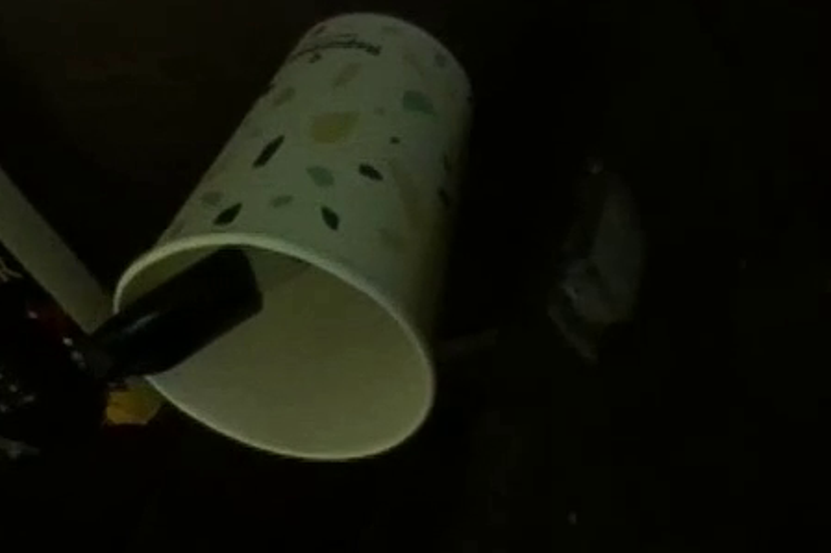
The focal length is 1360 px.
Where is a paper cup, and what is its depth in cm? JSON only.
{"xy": [326, 193], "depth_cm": 34.5}
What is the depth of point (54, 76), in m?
0.460
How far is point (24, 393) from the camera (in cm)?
51.9
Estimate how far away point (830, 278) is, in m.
0.422
